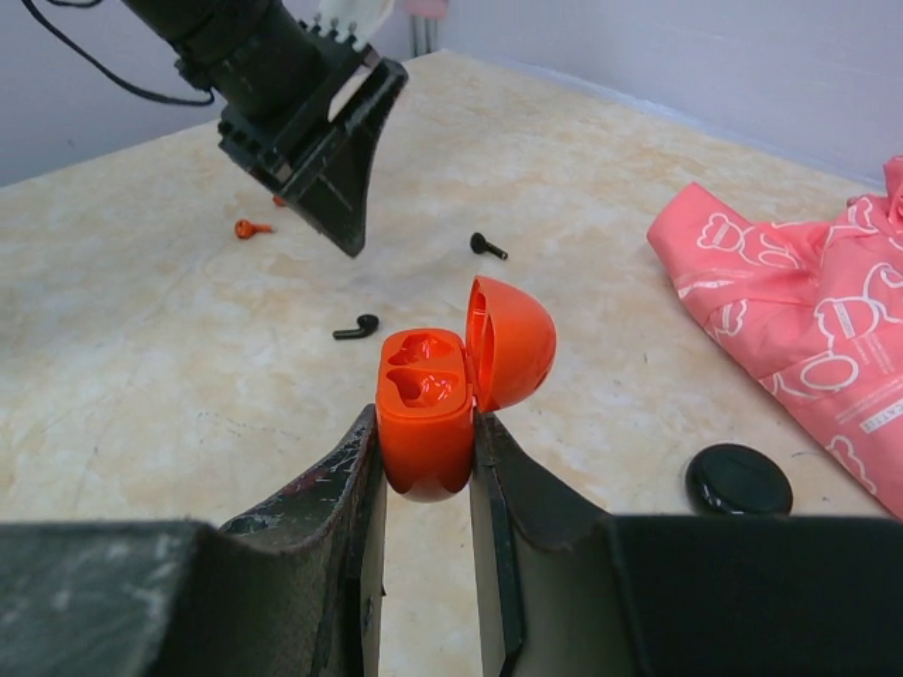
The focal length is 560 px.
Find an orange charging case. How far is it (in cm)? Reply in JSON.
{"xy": [433, 374], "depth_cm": 12.5}
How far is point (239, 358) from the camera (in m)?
0.37
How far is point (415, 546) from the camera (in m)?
0.27
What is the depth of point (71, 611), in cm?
3.0
